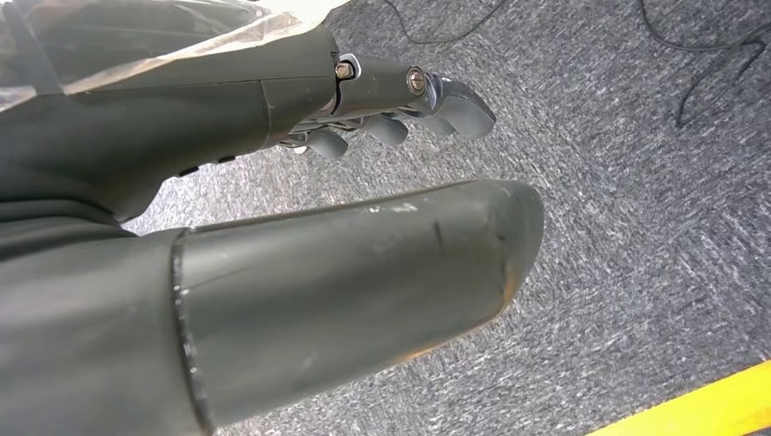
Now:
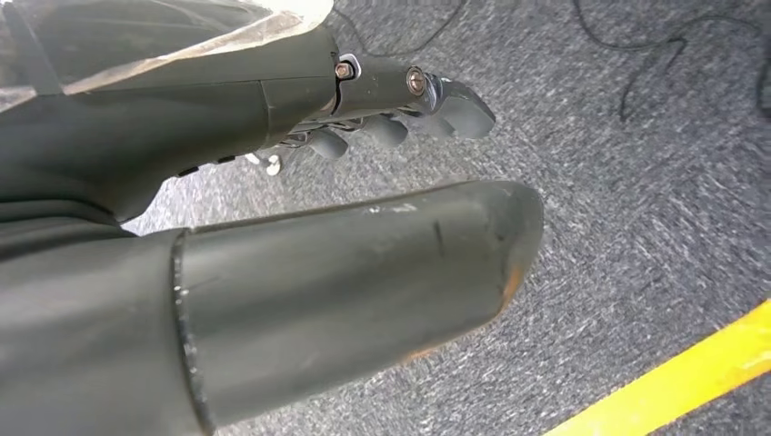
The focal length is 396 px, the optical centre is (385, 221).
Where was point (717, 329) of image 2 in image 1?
[763, 359]
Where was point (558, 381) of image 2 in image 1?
[579, 394]
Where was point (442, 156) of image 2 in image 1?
[477, 149]
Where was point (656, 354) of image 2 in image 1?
[690, 379]
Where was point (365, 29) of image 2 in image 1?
[406, 10]
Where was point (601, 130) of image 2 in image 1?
[653, 135]
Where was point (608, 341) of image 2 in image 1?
[638, 359]
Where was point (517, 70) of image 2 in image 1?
[567, 64]
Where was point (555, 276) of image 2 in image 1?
[587, 285]
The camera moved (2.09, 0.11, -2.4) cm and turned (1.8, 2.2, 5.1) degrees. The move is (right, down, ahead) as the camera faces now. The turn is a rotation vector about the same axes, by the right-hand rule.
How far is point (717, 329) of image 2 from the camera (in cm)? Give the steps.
Match in image 1: (763, 359)
Lens distortion: small
Corrected for the turn = (763, 359) rotated by (-1.8, -2.2, -5.1) degrees = (749, 335)
Parallax in x = 749 - 717 = 32 px
Pixels from centre = 749 - 385 = 364 px
Depth = (focal length * move right - pixels from centre * move ahead) / parallax = (396 * 2.09 - 364 * (-2.4)) / 32 = (827.64 - (-873.6)) / 32 = 1701.24 / 32 = 53.2 cm
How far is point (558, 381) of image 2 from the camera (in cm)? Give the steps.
Match in image 1: (579, 394)
Lens distortion: small
Corrected for the turn = (579, 394) rotated by (-1.8, -2.2, -5.1) degrees = (578, 388)
Parallax in x = 578 - 558 = 20 px
Pixels from centre = 578 - 385 = 193 px
Depth = (focal length * move right - pixels from centre * move ahead) / parallax = (396 * 2.09 - 193 * (-2.4)) / 20 = (827.64 - (-463.2)) / 20 = 1290.84 / 20 = 64.5 cm
